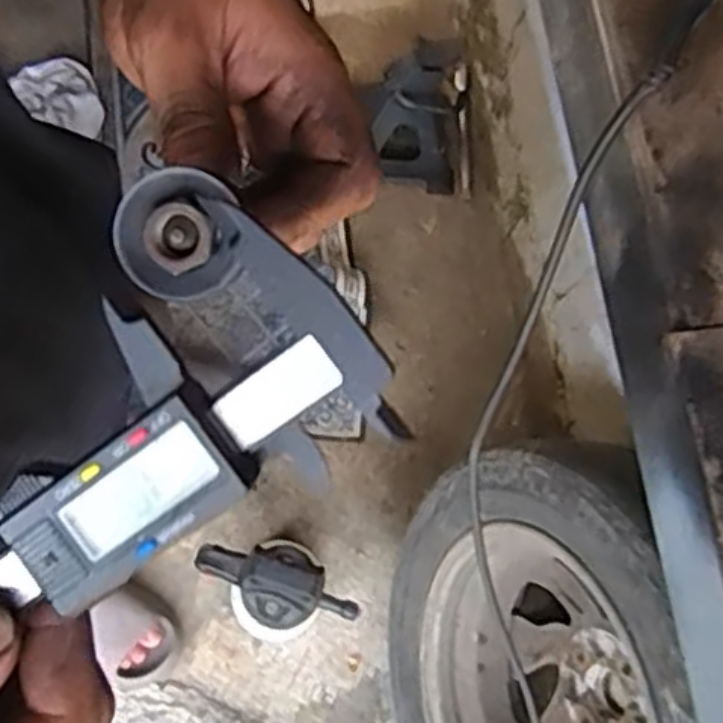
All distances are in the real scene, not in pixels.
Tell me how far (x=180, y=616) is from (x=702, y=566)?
1.00 m

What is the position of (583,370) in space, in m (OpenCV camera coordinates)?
(0.290, 0.007, 1.277)

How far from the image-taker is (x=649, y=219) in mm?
459

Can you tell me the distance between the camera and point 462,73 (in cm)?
157.5

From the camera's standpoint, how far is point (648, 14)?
470mm

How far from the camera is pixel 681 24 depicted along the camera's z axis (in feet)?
1.49

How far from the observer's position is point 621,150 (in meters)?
0.47

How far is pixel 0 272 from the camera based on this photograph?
1.016ft

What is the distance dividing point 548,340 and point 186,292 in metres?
1.17

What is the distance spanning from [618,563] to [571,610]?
0.28m

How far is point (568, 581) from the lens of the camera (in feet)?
3.87

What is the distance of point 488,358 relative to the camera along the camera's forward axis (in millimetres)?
1450

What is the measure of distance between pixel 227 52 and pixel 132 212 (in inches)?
3.16

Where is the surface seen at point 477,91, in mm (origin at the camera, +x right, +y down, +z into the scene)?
(189, -454, 1540)

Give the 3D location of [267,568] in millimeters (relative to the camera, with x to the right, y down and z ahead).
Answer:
(-95, 199, 922)

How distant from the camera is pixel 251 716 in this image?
1.30m
